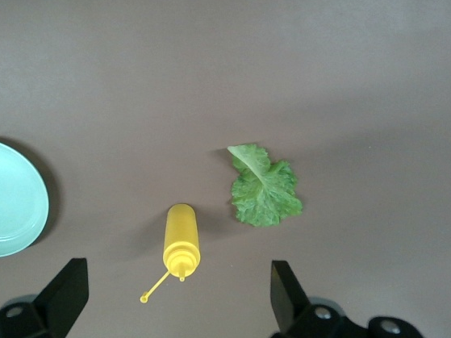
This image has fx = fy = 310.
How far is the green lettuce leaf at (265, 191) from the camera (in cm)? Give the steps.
Physical size ~ 13.6 cm
Opposite edges: (262, 147), (269, 225)
Apparent size = sqrt((269 - 262)**2 + (225 - 147)**2) = 78 px
Distance = focal length * physical size / apparent size = 310 * 13.6 / 78 = 54.1 cm
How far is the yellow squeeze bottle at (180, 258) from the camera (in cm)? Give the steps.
Physical size ~ 4.6 cm
Opposite edges: (163, 253), (198, 264)
Apparent size = sqrt((198 - 163)**2 + (264 - 253)**2) = 37 px
Distance = focal length * physical size / apparent size = 310 * 4.6 / 37 = 38.5 cm
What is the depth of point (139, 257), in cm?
54.7
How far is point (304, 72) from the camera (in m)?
0.489
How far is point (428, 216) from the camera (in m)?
0.560
